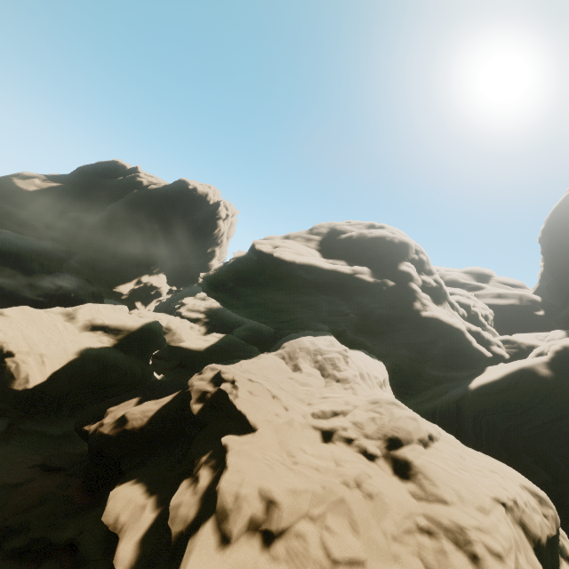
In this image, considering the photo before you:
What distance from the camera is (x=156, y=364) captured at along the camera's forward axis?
134 feet

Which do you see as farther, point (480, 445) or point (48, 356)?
point (480, 445)

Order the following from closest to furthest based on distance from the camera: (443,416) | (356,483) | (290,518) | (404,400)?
(290,518), (356,483), (443,416), (404,400)

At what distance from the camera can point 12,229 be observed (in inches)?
1939

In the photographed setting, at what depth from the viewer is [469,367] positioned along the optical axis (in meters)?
33.9

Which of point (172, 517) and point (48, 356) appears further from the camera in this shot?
point (48, 356)

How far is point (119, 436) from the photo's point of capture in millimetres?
11523

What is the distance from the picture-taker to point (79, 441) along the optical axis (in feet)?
59.8

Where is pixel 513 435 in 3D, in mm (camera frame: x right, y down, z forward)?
(18319, 12059, 22766)

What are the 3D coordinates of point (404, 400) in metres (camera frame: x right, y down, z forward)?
(14.50, 13.97, 34.25)

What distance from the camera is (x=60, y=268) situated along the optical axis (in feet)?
145

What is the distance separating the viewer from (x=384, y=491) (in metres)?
8.73

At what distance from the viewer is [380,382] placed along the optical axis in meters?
18.2

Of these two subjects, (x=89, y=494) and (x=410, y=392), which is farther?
(x=410, y=392)

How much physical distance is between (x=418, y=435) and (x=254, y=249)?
813 inches

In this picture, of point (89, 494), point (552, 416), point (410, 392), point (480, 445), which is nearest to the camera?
point (89, 494)

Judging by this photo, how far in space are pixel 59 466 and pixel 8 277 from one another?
36886 mm

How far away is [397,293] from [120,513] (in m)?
27.6

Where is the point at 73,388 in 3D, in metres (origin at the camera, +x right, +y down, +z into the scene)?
(-14.48, 7.17, 19.52)

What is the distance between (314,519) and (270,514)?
47.2 inches

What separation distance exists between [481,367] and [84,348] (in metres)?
42.3

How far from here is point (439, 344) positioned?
32375 millimetres

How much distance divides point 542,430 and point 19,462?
34.2 m
